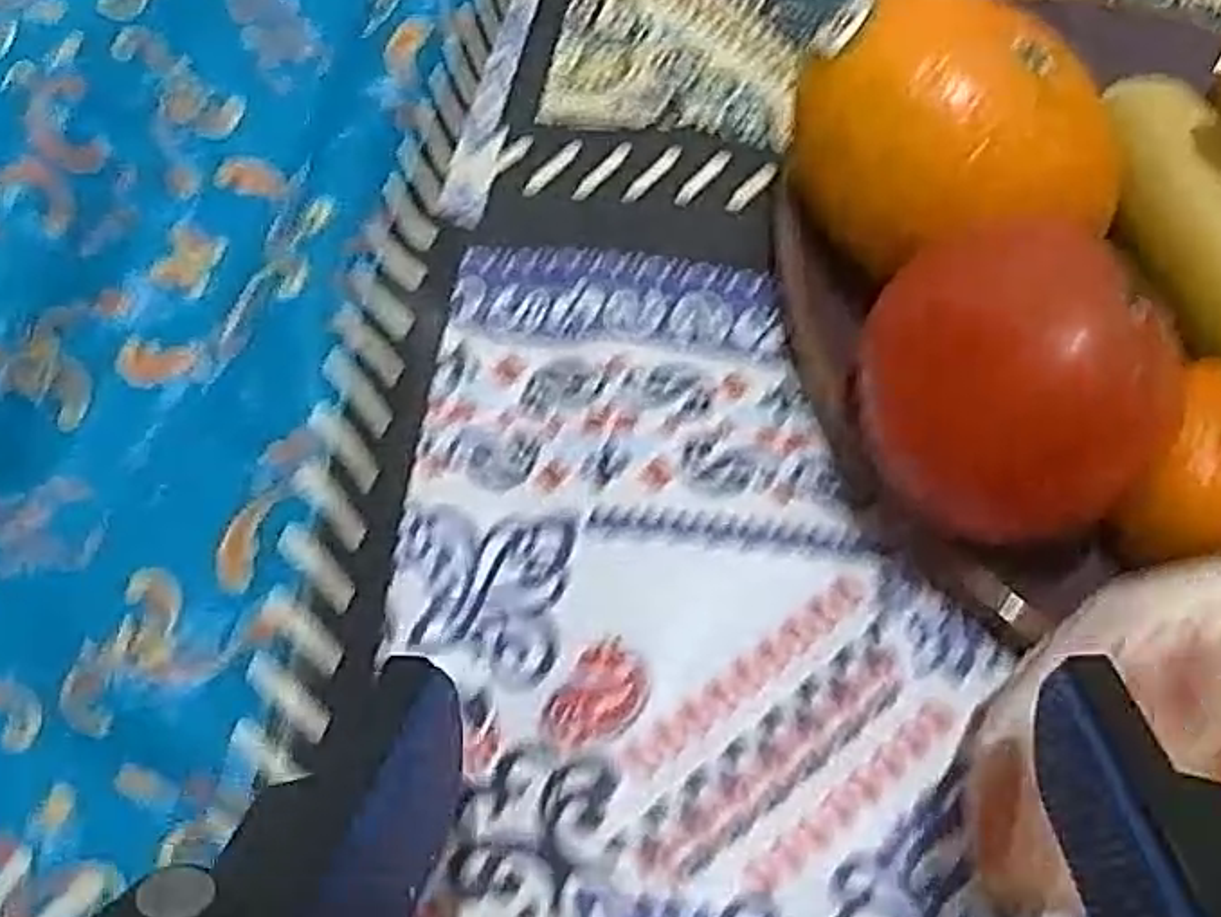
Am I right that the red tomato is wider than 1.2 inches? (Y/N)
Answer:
Y
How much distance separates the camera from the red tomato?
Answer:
Depth: 5.6 inches.
